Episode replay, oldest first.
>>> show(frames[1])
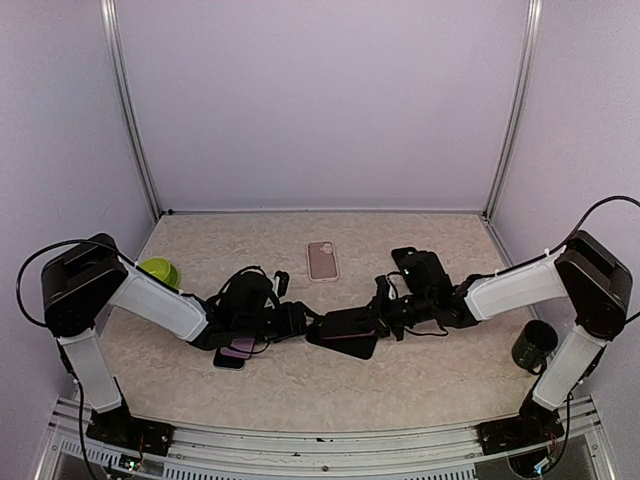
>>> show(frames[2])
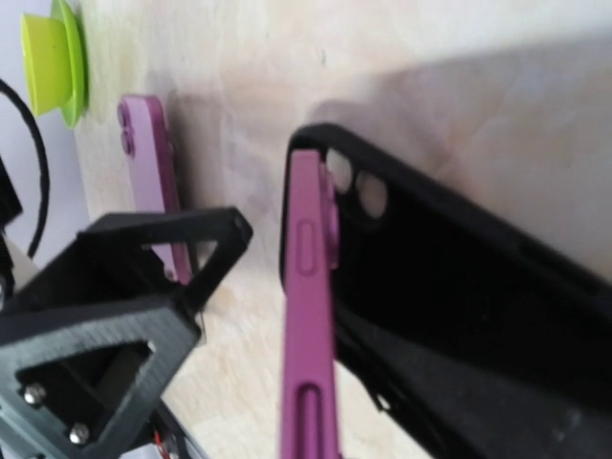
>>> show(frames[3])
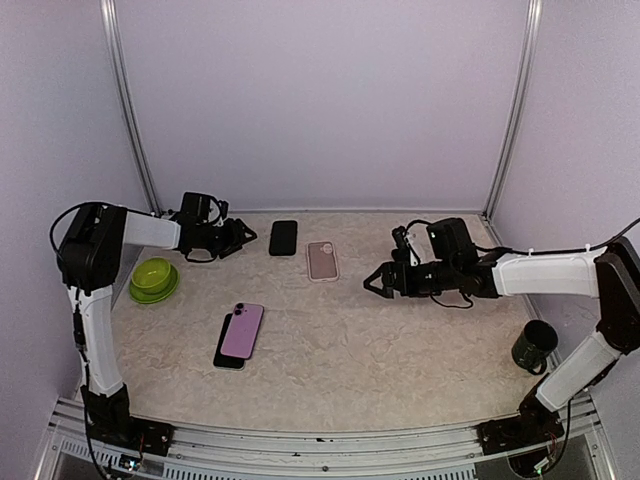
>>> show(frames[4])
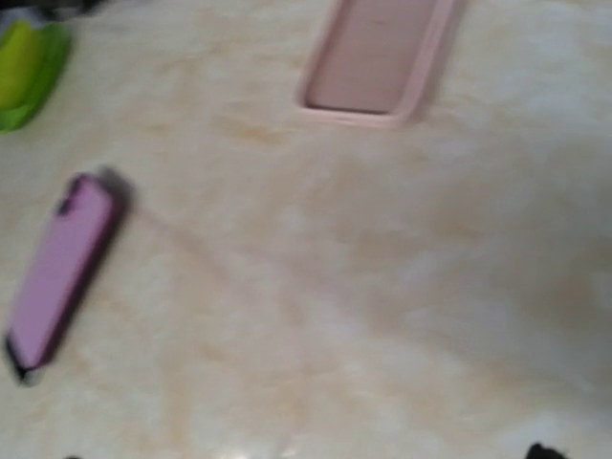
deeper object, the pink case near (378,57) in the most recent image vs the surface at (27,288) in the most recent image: the surface at (27,288) in the most recent image
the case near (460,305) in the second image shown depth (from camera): 13 centimeters
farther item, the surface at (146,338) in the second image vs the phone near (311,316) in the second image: the surface at (146,338) in the second image
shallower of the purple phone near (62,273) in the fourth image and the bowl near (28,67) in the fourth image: the purple phone
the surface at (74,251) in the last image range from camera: 33 centimeters
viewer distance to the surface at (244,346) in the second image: 27 centimeters
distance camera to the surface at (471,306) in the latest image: 19 centimeters
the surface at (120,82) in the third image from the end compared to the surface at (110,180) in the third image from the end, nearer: the surface at (120,82) in the third image from the end
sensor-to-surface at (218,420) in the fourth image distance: 24 centimeters
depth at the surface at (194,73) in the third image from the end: 24 centimeters
